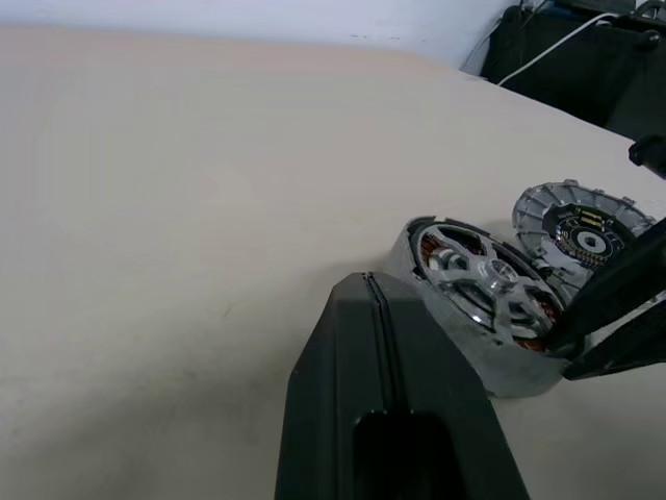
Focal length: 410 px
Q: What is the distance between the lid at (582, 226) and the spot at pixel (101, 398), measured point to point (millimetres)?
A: Measured in 3D, the distance from the lid at (582, 226) to the spot at pixel (101, 398) is 243 millimetres.
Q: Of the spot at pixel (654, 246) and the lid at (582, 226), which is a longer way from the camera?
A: From the camera's viewpoint, the farther of the spot at pixel (654, 246) and the lid at (582, 226) is the lid at (582, 226).
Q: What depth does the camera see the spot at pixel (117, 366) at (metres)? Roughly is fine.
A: In camera coordinates, the spot at pixel (117, 366) has a depth of 0.14 metres.
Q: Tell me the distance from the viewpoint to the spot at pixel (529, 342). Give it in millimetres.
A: From where the picture was taken, the spot at pixel (529, 342) is about 152 millimetres away.
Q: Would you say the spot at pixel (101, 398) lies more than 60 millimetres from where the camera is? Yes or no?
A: Yes.
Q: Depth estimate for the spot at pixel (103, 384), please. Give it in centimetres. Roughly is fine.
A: The distance between the lens and the spot at pixel (103, 384) is 14 centimetres.
